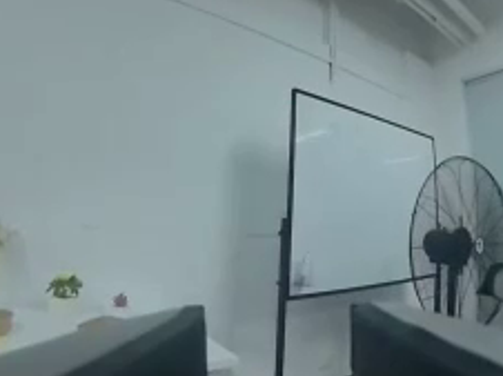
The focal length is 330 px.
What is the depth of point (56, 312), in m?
0.953
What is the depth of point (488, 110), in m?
2.604
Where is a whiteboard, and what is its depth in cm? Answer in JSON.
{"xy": [359, 167], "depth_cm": 168.3}
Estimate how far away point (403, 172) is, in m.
1.927
